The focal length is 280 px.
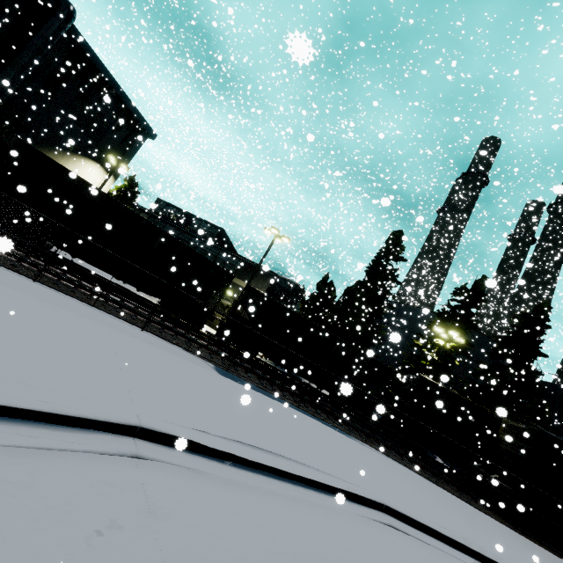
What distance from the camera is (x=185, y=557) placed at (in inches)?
121

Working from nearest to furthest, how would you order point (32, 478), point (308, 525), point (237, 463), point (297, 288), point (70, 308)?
point (32, 478) < point (308, 525) < point (237, 463) < point (70, 308) < point (297, 288)

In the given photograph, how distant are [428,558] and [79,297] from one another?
517 inches

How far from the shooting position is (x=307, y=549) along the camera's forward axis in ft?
14.1

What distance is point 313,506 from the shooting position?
566cm

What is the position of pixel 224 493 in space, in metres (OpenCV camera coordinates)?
(-0.91, 3.40, 4.52)

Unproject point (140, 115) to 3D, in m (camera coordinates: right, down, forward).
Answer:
(-15.19, -17.84, 30.28)

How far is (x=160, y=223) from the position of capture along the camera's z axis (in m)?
32.3

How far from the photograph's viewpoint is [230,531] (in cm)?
379

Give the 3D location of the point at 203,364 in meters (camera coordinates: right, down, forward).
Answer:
(-3.34, 3.57, 12.09)

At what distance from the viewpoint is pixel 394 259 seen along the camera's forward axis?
1283 inches

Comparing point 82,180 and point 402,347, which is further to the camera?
point 402,347

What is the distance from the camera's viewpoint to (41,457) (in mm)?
3279

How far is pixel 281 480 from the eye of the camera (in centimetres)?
582

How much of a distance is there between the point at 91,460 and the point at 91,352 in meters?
3.16

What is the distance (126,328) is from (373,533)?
31.5 ft

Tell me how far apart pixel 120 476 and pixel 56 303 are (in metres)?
7.30

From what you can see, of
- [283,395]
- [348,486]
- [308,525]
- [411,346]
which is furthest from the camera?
[411,346]

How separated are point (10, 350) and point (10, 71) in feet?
87.2

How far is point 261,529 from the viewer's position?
4172mm

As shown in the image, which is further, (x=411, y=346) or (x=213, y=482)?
(x=411, y=346)

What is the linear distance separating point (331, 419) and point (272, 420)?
7.21 metres
